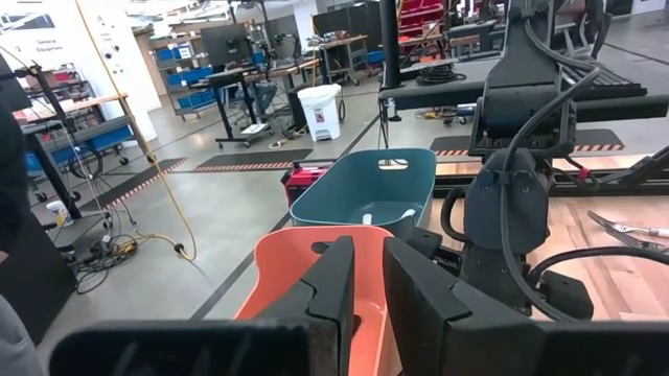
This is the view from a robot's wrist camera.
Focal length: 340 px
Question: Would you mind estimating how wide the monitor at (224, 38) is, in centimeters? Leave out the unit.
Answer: 52.7

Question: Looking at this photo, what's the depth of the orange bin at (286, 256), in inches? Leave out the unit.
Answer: 18.0

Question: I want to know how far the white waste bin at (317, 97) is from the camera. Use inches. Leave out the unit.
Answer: 149.8

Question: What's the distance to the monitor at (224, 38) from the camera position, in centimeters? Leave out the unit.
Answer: 400.8

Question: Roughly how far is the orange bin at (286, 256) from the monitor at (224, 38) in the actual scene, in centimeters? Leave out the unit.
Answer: 423.2

